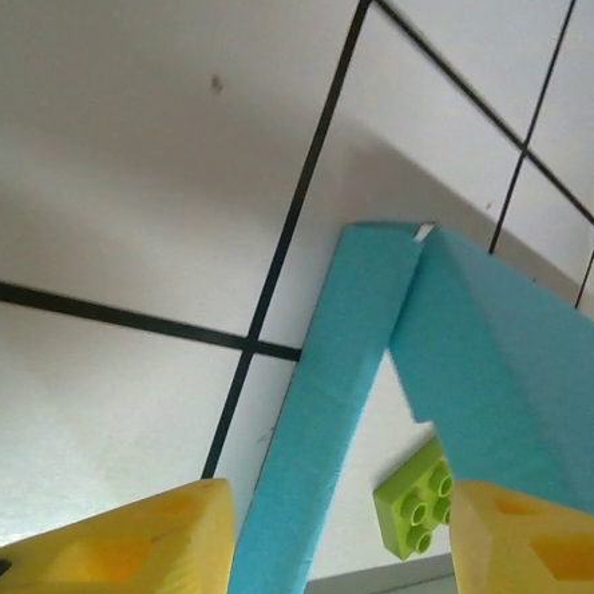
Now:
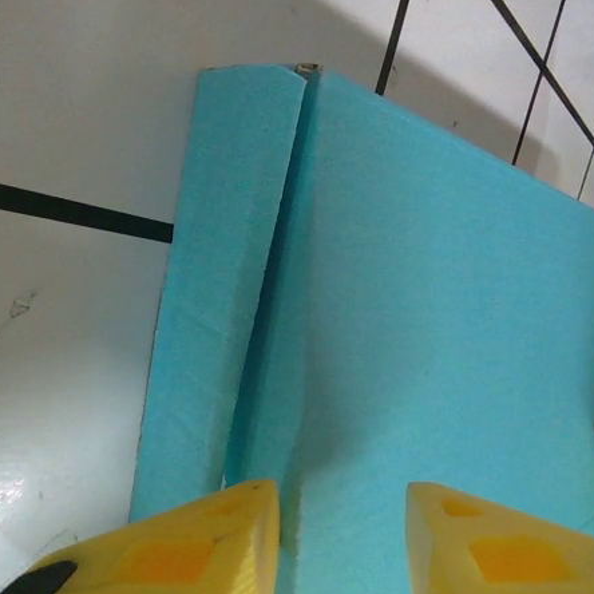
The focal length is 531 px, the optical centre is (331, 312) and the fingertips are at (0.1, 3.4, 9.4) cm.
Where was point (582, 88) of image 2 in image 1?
out of view
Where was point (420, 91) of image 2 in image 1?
[510, 254]
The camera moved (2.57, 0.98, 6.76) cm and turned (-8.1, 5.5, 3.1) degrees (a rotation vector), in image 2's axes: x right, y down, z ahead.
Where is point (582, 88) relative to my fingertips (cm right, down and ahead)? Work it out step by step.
Match in image 1: out of view, so can't triangulate
Estimated depth ≈ 25.7 cm
Right of the camera ≈ 12.3 cm
Down from the camera ≈ -10.9 cm
From the fingertips = (right, down, depth) − fingertips = (12.3, -10.9, 25.7) − (0.1, 3.4, 9.4) = (12.2, -14.3, 16.3) cm
Between the fingers? no
